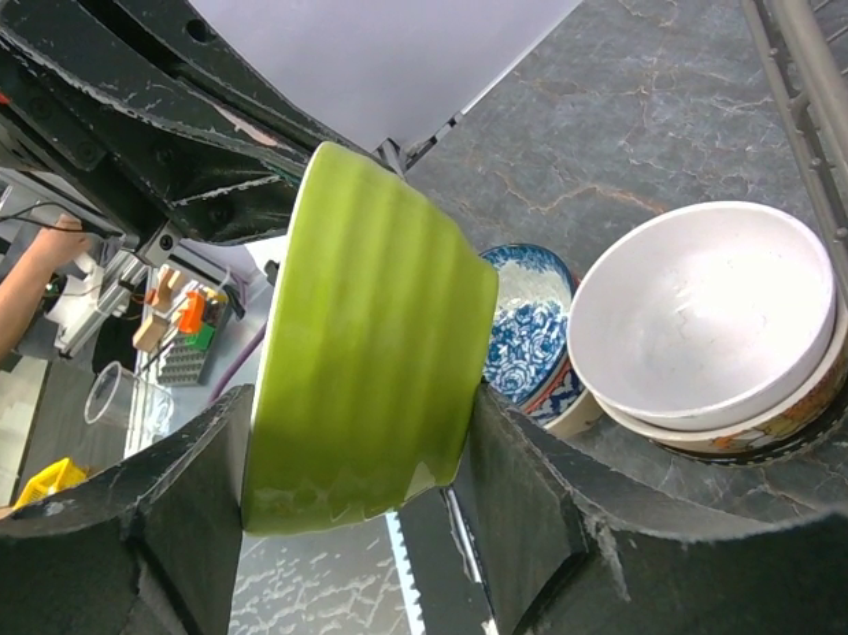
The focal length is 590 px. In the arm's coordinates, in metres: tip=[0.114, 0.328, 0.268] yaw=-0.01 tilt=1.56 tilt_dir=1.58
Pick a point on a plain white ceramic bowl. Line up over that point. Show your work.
Plain white ceramic bowl: pixel (703, 301)
Going straight down, the gripper lands at: (708, 592)
Error right in the image ~ 0.058 m
Error up in the image ~ 0.119 m
Image right, in the arm's axes = (cos(yaw), sin(yaw)) = (cos(-0.01), sin(-0.01)) = (1.000, -0.010)
Image up, in the arm's axes = (-sin(yaw), cos(yaw)) = (0.010, 1.000)
Move = error right * image right + error up * image up = 0.058 * (1.000, -0.010) + 0.119 * (0.010, 1.000) = (0.059, 0.118) m
Goal = tip + move = (0.114, 0.328) + (0.059, 0.118) = (0.173, 0.446) m
Distance to move = sqrt(0.059**2 + 0.118**2) = 0.132 m
Lined up to begin with (within 0.02 m)? 0.132 >= 0.02, so no
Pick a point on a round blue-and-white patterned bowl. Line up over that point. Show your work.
Round blue-and-white patterned bowl: pixel (534, 300)
Going straight down, the gripper lands at: (708, 592)
Error right in the image ~ -0.031 m
Error up in the image ~ 0.174 m
Image right, in the arm's axes = (cos(yaw), sin(yaw)) = (cos(-0.01), sin(-0.01)) = (1.000, -0.010)
Image up, in the arm's axes = (-sin(yaw), cos(yaw)) = (0.010, 1.000)
Move = error right * image right + error up * image up = -0.031 * (1.000, -0.010) + 0.174 * (0.010, 1.000) = (-0.029, 0.174) m
Goal = tip + move = (0.114, 0.328) + (-0.029, 0.174) = (0.085, 0.502) m
Distance to move = sqrt((-0.029)**2 + 0.174**2) = 0.176 m
Lined up to begin with (within 0.02 m)? 0.176 >= 0.02, so no
